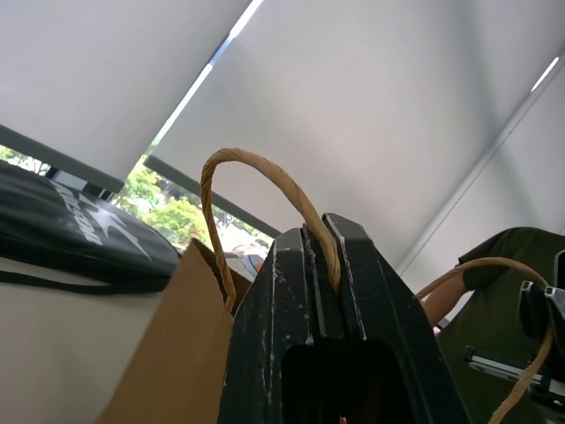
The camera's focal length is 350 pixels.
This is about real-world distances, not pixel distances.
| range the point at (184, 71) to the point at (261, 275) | 0.748 m |
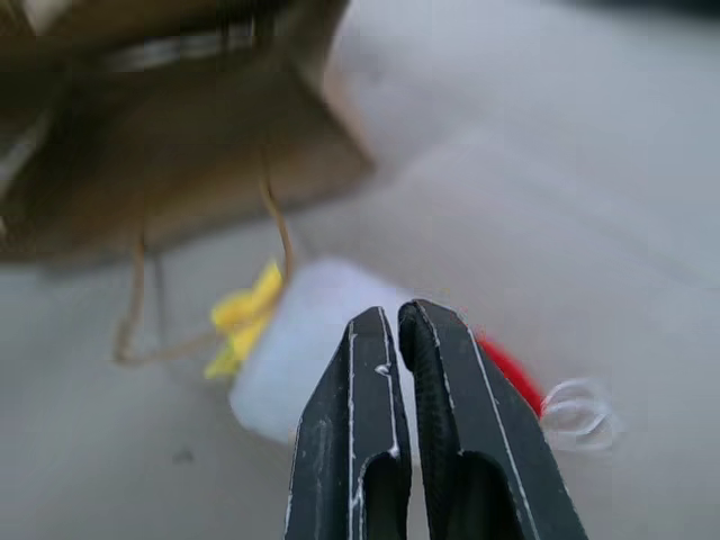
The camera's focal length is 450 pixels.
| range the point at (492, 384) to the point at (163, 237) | 0.205 m |
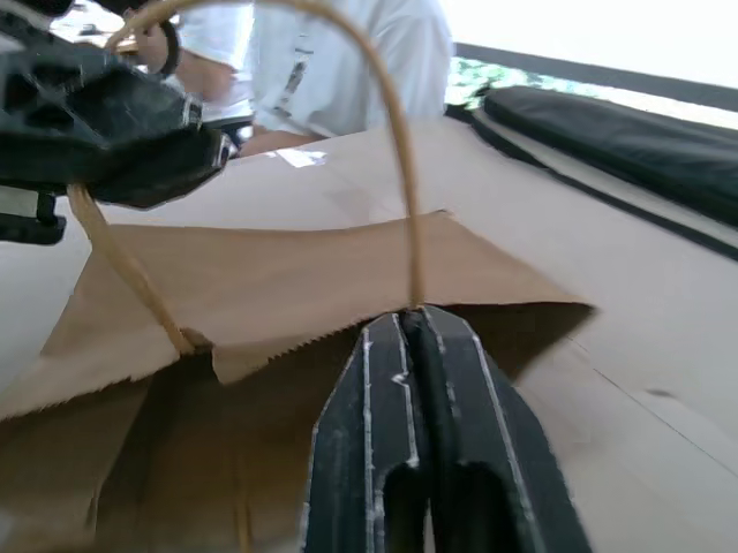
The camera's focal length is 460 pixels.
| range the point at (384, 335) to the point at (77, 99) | 0.089 m |
